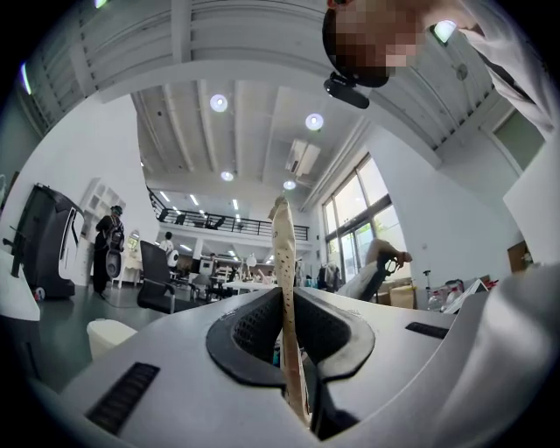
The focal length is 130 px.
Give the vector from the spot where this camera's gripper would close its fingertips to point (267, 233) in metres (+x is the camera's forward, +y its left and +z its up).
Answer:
(5.721, 0.702, -0.396)

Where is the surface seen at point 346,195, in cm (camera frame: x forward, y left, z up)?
(453.9, -231.9, 101.5)

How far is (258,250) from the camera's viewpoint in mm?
6077

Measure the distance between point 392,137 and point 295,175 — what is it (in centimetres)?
416.0

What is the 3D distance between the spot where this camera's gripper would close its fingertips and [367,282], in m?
0.990

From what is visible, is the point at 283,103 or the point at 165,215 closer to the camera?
the point at 283,103

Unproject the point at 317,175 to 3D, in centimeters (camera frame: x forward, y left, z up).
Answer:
(568.9, -154.9, 216.3)

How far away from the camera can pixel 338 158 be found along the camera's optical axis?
156.89 inches

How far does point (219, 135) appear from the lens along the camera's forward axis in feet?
14.561

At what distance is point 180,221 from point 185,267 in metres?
2.271

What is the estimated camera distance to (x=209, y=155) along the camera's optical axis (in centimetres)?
502.8

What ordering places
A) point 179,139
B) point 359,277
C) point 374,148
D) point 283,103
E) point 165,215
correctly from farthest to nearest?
1. point 165,215
2. point 179,139
3. point 283,103
4. point 374,148
5. point 359,277

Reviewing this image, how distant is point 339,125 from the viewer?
3666mm

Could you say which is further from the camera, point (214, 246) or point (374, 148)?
point (214, 246)

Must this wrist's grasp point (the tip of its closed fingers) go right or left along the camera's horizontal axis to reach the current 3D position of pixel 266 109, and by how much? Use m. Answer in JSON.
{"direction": "left", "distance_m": 0.564}

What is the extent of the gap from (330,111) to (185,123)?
5323mm

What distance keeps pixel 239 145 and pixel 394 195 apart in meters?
5.422

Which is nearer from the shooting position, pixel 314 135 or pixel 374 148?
pixel 374 148

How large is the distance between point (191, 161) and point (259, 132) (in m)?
3.672

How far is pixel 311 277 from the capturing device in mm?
5367

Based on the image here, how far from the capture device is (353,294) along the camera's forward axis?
857 mm

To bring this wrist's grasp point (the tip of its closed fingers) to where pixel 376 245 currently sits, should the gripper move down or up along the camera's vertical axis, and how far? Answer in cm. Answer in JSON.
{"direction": "down", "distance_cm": 11.2}

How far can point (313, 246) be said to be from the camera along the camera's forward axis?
586.2cm

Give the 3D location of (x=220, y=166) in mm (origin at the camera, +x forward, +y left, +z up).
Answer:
(5829, 3075, 2769)

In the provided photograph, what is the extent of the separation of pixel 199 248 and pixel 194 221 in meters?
1.449

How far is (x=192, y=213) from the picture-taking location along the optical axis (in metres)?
5.678

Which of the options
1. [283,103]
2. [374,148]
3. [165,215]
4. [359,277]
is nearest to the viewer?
[359,277]
